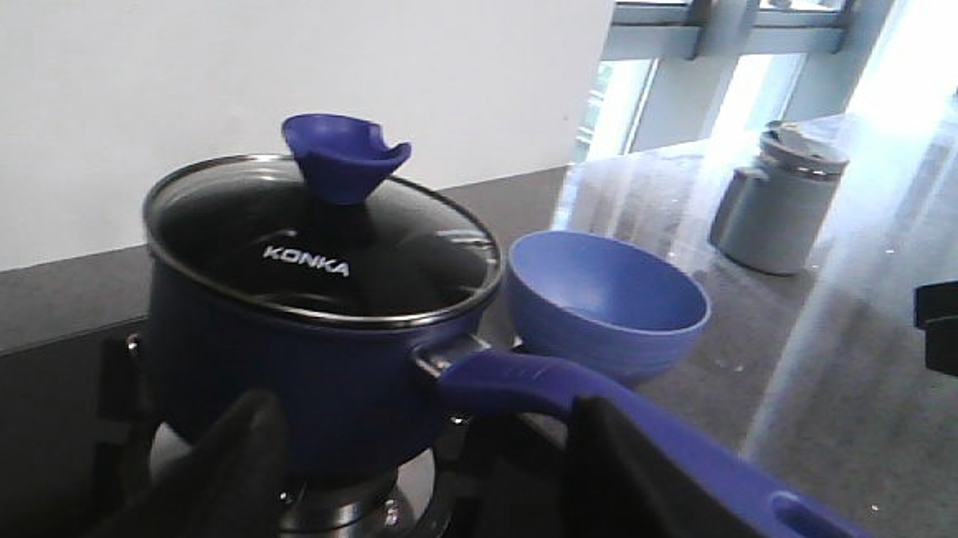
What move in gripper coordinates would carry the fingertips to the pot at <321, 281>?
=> The TCP reaches the pot at <321, 281> after a tool-frame translation of 40mm to the left, 65mm down and 199mm forward.
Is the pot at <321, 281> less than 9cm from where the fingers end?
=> no
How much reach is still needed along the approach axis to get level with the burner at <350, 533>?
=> The forward offset of the burner at <350, 533> from the gripper's fingertips along the approach axis is 209mm.
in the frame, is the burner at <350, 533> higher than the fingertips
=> No.
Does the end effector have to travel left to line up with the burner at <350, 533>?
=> yes
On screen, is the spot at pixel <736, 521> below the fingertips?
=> Yes.
